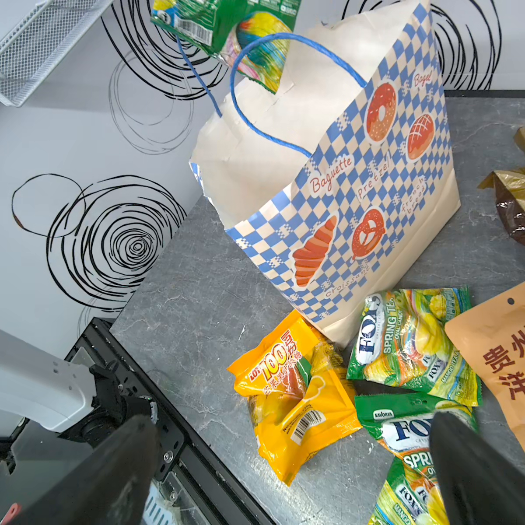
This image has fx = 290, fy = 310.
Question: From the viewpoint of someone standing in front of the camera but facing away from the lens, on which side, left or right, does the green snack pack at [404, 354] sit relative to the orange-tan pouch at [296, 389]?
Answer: right

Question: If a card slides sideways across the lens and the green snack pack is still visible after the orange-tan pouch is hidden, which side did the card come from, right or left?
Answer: left

